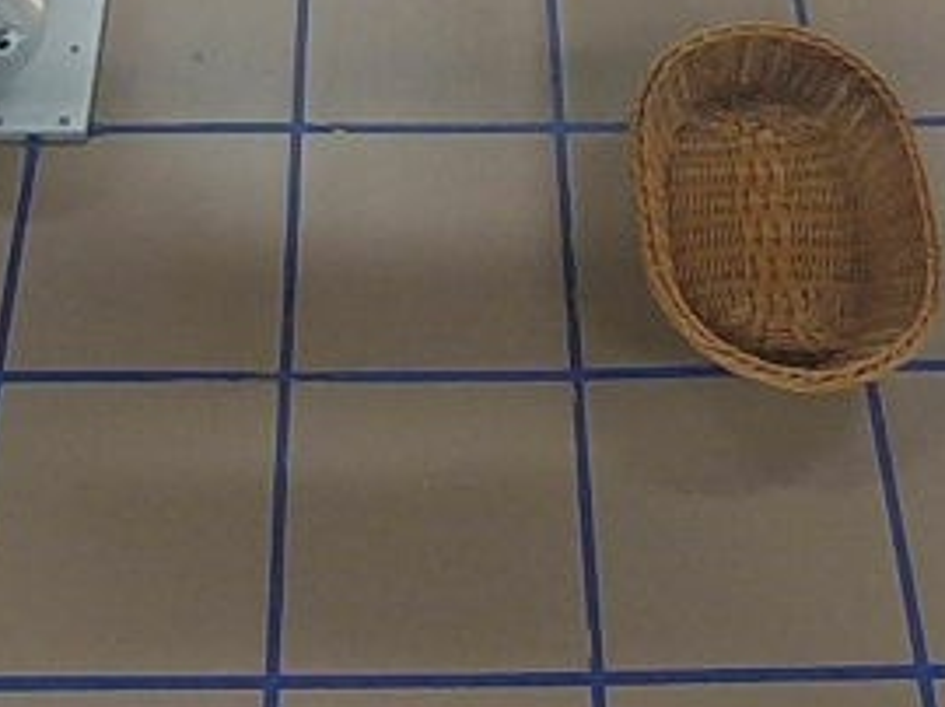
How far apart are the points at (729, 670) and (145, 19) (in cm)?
78.1
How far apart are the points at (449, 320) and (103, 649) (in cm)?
37.3
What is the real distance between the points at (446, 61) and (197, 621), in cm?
54.9
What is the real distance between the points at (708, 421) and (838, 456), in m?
0.104
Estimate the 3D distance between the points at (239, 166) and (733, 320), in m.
0.453
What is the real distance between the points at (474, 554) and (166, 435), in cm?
26.6
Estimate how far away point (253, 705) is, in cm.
93.7
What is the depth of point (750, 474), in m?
1.023
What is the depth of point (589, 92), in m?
1.202
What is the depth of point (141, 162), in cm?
116.7
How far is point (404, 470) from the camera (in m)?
1.028
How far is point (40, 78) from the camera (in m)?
1.196
